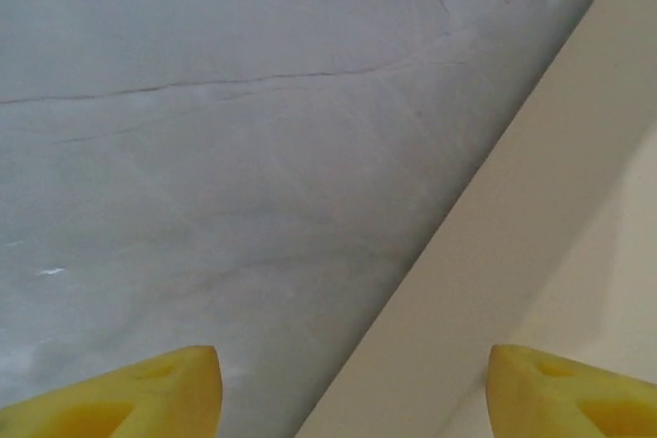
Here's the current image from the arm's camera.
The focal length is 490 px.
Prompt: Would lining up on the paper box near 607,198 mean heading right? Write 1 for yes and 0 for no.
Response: 1

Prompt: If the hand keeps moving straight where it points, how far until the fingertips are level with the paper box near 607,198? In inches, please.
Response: I'd say 0.6 in.

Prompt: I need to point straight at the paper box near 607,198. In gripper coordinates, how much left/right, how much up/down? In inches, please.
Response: The gripper should go 1.9 in to the right and 1.1 in up.

